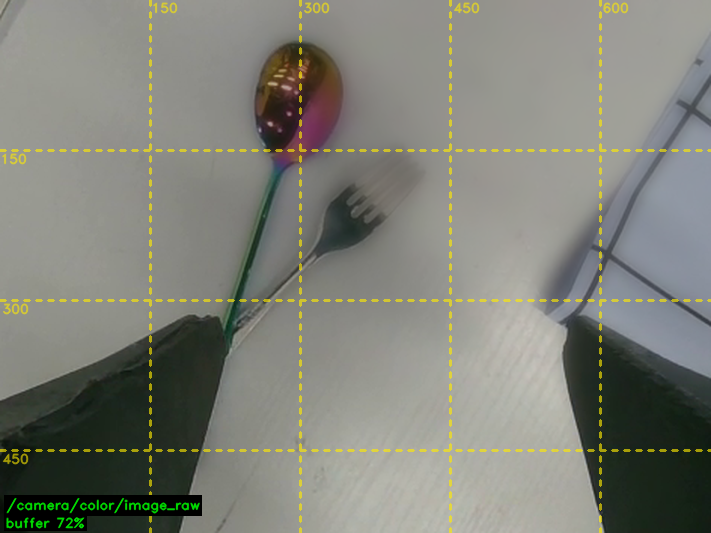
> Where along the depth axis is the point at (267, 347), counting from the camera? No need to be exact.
The camera is 0.29 m from the point at (267, 347).
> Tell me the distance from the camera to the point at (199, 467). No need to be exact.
About 0.29 m.
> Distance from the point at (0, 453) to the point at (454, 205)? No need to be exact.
0.23 m
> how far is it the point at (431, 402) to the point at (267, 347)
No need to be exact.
About 0.08 m apart.
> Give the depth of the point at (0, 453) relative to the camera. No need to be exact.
0.07 m or so.
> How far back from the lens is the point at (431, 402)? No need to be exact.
Around 0.29 m.
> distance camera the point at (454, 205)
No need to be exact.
It's about 0.28 m away.
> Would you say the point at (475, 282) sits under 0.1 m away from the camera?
No.
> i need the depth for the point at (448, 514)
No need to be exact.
0.29 m.
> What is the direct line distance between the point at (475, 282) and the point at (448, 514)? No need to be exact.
That's roughly 0.12 m.
